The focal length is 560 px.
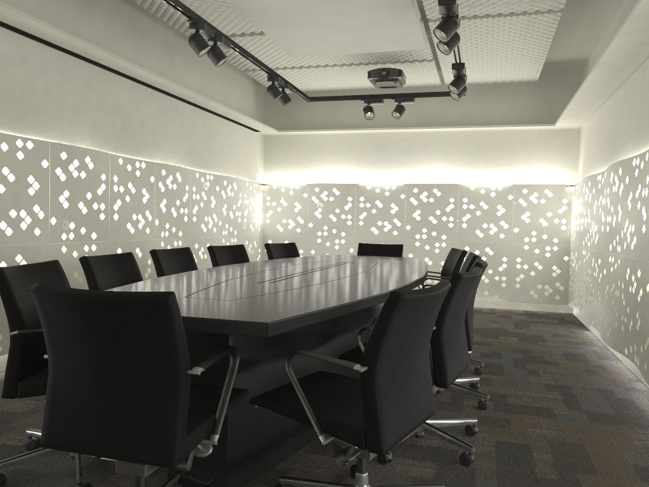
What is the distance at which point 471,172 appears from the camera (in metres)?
6.46

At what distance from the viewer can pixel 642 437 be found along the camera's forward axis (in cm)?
254

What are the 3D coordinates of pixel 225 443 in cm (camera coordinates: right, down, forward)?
(-33, 68, 190)

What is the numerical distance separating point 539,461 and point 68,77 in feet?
11.9

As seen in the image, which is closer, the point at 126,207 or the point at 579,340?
the point at 126,207

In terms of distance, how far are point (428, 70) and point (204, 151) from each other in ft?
7.85

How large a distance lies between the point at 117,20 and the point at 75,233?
1683 mm

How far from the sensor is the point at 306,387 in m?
1.85

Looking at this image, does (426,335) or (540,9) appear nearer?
(426,335)

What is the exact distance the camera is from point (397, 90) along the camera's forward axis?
6.66 metres

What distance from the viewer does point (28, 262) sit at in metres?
3.43

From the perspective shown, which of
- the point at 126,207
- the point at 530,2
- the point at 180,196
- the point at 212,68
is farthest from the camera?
the point at 212,68

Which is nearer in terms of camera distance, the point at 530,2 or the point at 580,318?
the point at 530,2

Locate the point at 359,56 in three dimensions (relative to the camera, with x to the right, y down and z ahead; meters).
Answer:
(0.33, -1.75, 5.27)

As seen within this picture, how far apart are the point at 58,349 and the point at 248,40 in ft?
13.0

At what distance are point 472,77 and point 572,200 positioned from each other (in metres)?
1.70

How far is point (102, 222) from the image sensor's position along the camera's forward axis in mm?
4106

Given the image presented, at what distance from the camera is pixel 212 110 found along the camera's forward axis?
18.2ft

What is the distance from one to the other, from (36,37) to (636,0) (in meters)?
3.98

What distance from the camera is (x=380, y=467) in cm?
216

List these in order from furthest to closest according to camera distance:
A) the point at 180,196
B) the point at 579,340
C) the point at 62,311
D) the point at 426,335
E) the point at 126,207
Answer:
the point at 180,196 → the point at 579,340 → the point at 126,207 → the point at 426,335 → the point at 62,311

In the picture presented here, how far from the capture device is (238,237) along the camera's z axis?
6.39 meters

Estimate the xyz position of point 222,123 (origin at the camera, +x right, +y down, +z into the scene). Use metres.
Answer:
(-1.10, -1.29, 6.02)
